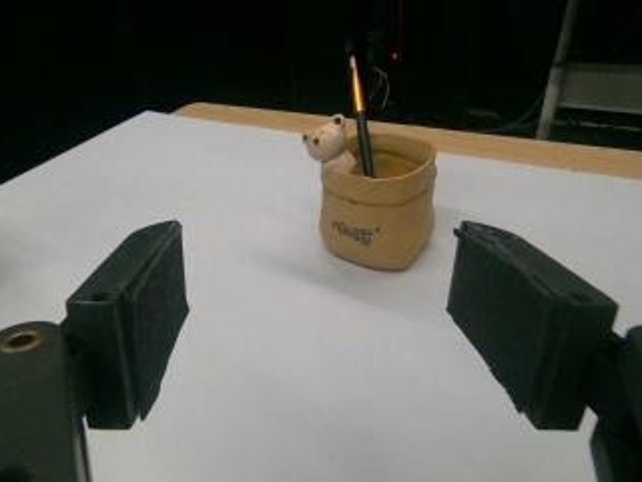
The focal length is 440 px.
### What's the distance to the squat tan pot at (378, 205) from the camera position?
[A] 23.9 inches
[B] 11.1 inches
B

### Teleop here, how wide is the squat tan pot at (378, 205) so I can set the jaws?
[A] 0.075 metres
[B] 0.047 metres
A

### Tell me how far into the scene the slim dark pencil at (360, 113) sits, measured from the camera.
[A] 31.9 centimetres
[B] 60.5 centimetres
A

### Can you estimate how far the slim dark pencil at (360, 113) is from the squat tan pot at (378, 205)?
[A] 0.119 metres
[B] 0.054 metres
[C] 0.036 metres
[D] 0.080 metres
D

